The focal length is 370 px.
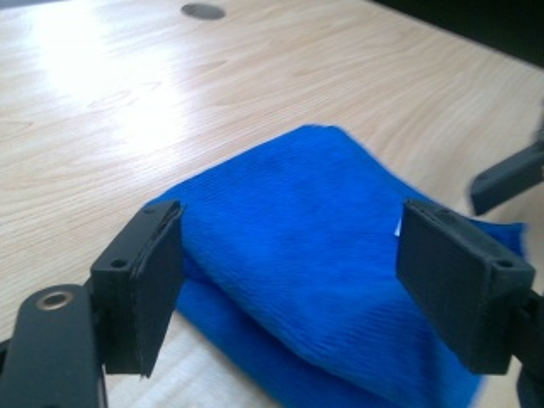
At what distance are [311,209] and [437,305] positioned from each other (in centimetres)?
11.8

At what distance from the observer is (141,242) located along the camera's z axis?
0.251ft

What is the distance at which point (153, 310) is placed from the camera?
0.076m

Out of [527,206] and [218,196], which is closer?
[218,196]

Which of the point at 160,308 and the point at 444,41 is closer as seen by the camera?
the point at 160,308

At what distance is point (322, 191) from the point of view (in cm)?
21.4

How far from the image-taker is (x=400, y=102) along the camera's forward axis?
1.083 feet

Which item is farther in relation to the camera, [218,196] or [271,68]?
[271,68]

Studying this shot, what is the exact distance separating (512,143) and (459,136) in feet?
0.155

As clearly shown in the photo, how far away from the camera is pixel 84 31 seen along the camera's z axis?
0.327 m

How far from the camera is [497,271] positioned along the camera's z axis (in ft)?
0.234

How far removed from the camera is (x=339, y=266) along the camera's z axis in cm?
18.1

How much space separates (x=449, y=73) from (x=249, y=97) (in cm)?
23.5

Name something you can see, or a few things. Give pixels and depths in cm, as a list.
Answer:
- cloth (317,255): 18.3 cm

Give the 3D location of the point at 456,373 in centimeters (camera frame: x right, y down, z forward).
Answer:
(6.9, 6.3, 14.1)

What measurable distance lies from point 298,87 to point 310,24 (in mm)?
158

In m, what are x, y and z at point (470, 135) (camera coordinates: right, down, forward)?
(0.163, -0.057, 0.312)

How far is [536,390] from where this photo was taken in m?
0.065
